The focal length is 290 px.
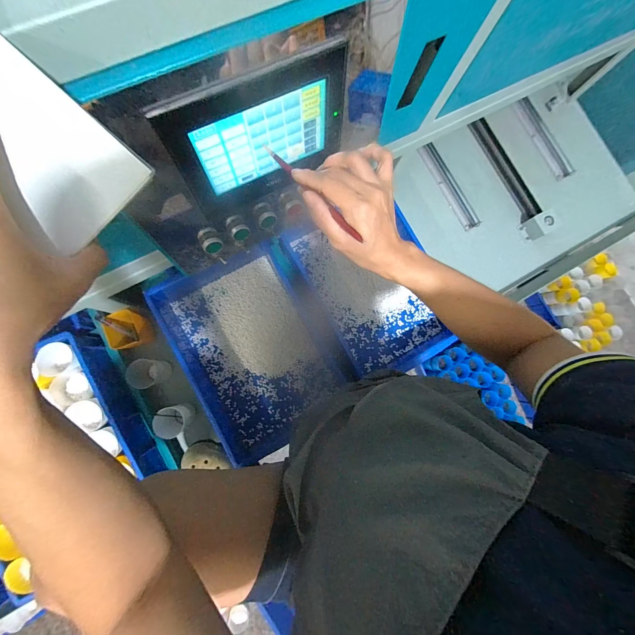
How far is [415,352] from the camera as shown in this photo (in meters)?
0.72

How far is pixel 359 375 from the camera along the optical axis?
69.8cm

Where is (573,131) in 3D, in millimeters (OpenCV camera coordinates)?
(733, -532, 839)

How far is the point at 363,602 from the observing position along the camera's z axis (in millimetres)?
196

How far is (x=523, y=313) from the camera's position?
312 mm

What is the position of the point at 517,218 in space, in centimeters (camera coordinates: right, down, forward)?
(56.4, -28.0, 82.7)

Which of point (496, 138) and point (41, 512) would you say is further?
point (496, 138)

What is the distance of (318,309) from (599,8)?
0.70 m

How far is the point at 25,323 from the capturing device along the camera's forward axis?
0.17 meters

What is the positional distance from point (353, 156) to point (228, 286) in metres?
0.48

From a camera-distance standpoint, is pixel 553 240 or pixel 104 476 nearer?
pixel 104 476

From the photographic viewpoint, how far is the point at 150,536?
23.2 centimetres

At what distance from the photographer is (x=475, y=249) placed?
83.5 centimetres

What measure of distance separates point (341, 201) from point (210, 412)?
0.49m

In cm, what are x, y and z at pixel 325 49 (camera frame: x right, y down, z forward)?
(0.7, -25.4, 27.8)

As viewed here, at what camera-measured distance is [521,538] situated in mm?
165

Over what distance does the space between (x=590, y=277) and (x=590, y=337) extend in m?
0.26

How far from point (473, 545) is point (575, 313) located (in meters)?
1.45

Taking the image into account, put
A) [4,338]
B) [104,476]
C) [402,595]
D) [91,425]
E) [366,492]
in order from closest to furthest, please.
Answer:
[4,338] → [402,595] → [104,476] → [366,492] → [91,425]

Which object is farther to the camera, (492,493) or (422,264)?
(422,264)

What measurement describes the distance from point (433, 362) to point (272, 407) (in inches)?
29.25

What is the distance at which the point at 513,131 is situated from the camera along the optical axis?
0.85m

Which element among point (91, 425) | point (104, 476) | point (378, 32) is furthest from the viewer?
point (91, 425)
